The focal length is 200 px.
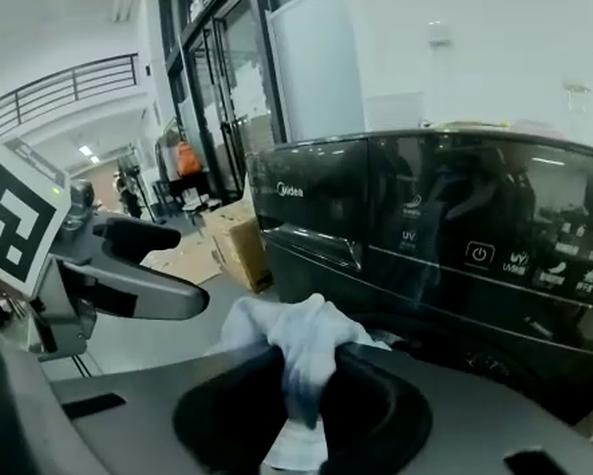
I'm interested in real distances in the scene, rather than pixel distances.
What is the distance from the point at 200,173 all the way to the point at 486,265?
3.167m

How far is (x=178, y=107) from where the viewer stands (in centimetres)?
295.7

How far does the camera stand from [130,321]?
118.7cm

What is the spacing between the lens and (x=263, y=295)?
4.128ft

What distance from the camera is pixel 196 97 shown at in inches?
92.96

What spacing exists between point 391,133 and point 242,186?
2.534 m

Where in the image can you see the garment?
[291, 337]

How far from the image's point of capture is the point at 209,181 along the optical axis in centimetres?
304.2

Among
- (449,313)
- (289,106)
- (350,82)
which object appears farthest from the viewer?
(289,106)

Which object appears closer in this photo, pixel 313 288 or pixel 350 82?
pixel 313 288

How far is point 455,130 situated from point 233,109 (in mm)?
2438

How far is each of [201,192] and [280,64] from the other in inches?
91.47

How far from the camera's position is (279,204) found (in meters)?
0.257

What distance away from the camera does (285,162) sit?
214 mm

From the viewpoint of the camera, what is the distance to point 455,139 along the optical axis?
9.7cm

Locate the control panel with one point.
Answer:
(550,257)

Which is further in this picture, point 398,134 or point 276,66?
point 276,66

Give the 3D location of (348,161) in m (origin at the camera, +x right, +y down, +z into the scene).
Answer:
(0.041, -0.060, 0.151)

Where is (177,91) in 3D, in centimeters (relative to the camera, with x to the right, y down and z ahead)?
(-211.1, -254.7, 285.1)
